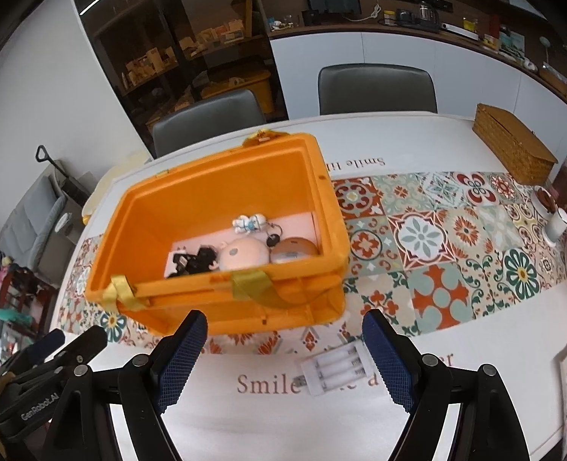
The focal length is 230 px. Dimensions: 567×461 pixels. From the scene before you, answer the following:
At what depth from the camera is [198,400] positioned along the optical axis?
231 mm

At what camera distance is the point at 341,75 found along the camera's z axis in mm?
556

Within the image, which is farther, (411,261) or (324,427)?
(411,261)

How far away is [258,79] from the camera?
1025 mm

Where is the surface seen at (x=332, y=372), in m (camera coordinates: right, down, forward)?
(0.056, 0.157, 0.220)

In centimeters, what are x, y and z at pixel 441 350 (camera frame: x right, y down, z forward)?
(19.6, 14.3, 21.0)

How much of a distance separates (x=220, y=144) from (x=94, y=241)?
467 mm

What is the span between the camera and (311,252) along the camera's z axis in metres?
0.294

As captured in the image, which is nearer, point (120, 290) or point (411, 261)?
point (120, 290)

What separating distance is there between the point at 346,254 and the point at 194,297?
0.454 ft

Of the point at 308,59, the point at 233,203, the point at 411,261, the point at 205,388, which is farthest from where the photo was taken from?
the point at 308,59

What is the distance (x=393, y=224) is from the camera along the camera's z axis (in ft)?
1.111

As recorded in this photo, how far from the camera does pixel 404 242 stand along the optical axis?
316 millimetres

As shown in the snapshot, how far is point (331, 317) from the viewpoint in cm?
25.7

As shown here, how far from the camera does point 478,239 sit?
0.934 feet

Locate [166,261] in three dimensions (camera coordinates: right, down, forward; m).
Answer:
(-0.204, 0.051, 0.368)

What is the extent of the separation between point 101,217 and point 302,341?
70.2cm

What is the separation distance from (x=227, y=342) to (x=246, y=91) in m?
0.647

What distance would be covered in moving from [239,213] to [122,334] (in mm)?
305

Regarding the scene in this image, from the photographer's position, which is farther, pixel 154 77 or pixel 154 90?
pixel 154 90

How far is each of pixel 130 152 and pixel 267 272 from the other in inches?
74.66

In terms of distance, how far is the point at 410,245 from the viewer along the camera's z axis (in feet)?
1.017

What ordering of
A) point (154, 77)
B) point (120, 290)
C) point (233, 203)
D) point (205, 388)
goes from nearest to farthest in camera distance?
1. point (120, 290)
2. point (205, 388)
3. point (233, 203)
4. point (154, 77)
